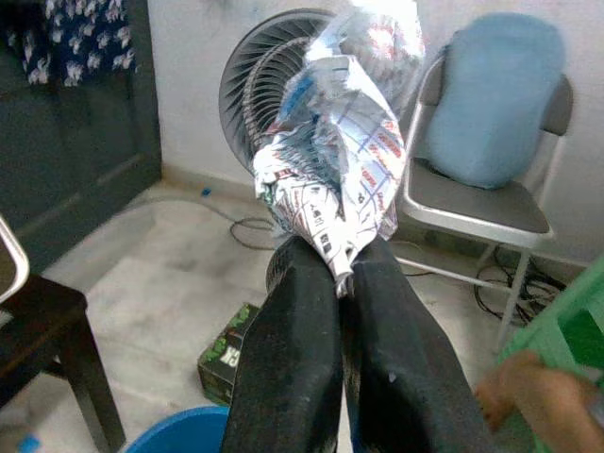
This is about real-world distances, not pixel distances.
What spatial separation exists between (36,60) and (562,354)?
1.318 m

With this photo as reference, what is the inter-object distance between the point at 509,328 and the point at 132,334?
1.046 metres

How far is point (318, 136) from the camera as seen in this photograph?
98 mm

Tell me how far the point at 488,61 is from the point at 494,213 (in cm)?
39.3

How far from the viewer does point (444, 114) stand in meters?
1.050

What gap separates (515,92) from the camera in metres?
0.970

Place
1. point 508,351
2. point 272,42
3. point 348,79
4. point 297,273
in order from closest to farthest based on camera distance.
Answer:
point 297,273 → point 348,79 → point 272,42 → point 508,351

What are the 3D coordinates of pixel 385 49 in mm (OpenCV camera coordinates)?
(21, -44, 96)

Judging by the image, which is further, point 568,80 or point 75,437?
point 568,80

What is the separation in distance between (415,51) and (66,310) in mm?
564

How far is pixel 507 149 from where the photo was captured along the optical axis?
1.008 m

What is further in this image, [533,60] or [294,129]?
[533,60]

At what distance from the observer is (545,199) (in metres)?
1.031

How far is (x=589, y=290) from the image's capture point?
2.522 feet

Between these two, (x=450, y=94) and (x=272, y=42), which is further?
(x=450, y=94)

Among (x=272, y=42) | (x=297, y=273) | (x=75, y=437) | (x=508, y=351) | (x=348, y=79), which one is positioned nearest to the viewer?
(x=297, y=273)

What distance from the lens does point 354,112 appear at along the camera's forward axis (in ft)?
0.298

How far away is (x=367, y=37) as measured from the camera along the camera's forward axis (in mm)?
93

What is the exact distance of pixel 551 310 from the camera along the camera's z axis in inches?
33.53

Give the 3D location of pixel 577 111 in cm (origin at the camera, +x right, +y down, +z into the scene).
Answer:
(77.5, -31.8, 107.3)

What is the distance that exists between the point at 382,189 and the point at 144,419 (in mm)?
919

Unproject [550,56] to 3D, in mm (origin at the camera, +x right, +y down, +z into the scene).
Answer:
(619, -421, 948)

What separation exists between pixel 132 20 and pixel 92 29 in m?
0.249
